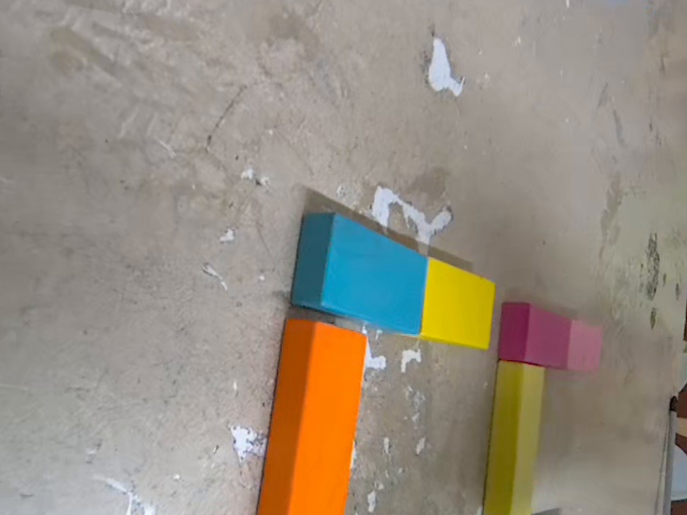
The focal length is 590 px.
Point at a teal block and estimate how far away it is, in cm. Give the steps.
Location: (359, 277)
Opposite edges: (350, 317), (373, 231)
Apparent span = √((373 − 350)² + (317 − 231)²) = 89 px
Real span ≈ 3.0 cm
Depth = focal length × real span ÷ apparent span = 590 × 3.0 ÷ 89 = 19.9 cm
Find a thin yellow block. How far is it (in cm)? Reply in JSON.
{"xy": [458, 309], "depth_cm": 25.0}
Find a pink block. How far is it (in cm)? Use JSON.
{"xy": [545, 339], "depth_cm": 32.0}
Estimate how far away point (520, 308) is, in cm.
30.8
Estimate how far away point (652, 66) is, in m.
0.50
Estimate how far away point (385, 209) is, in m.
0.23
